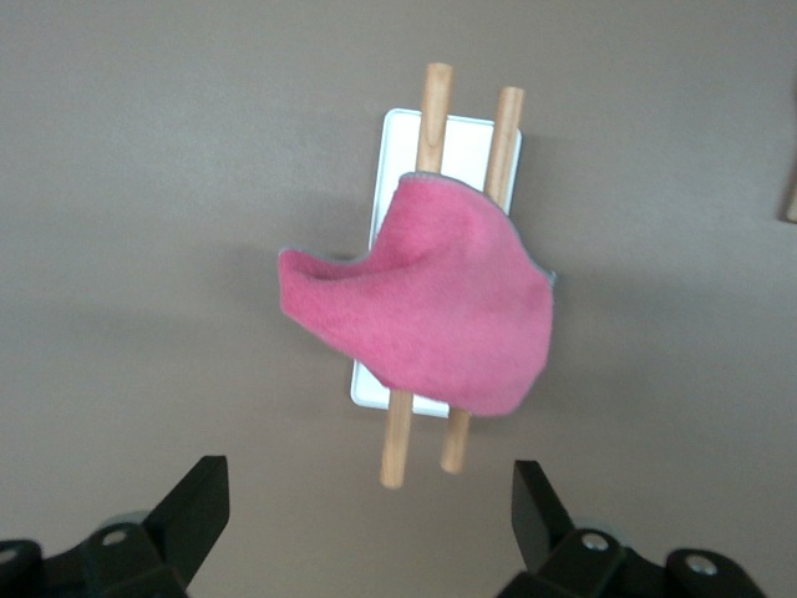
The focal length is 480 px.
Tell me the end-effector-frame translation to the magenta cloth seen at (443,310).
right: 32mm, up: 50mm, forward: 100mm
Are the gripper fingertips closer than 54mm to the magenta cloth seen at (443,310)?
no
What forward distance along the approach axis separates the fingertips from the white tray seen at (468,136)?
230mm
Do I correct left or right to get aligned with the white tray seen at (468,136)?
right
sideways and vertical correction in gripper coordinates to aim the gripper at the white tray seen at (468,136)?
right: 62mm, up: 174mm
